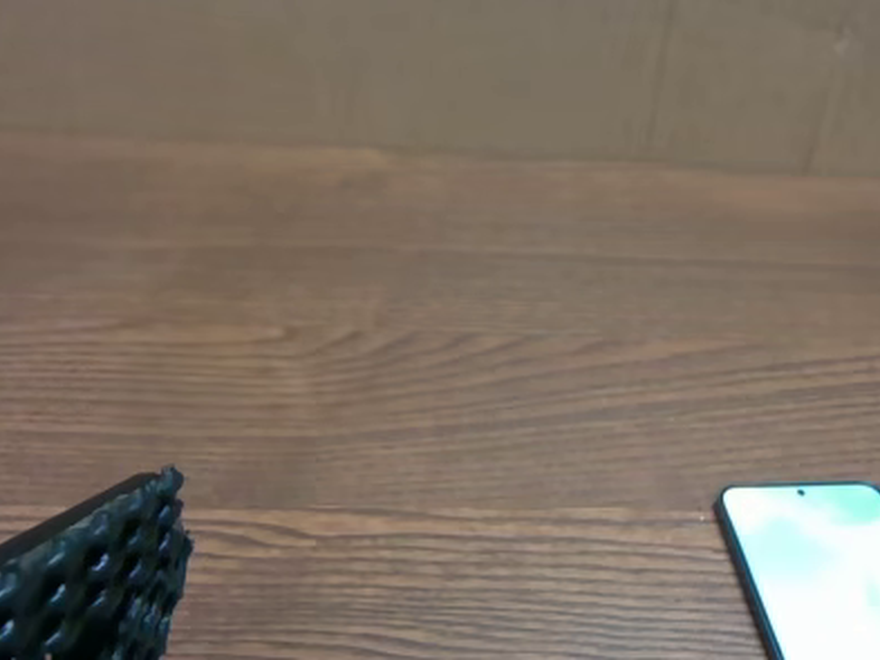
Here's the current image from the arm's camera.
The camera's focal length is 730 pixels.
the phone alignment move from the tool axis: right 116 mm and down 161 mm
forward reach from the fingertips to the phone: 117 mm
